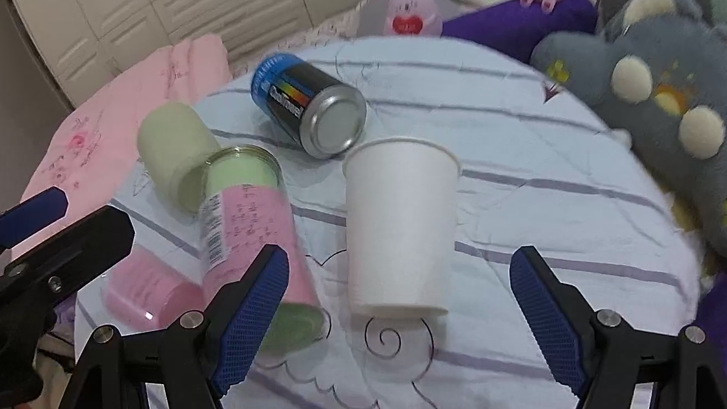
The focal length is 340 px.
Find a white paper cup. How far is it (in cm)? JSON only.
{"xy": [402, 183], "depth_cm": 17.0}
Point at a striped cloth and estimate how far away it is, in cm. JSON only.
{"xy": [454, 407], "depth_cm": 14.1}
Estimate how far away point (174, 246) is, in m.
0.245
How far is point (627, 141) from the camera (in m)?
0.551
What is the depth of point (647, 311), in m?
0.146
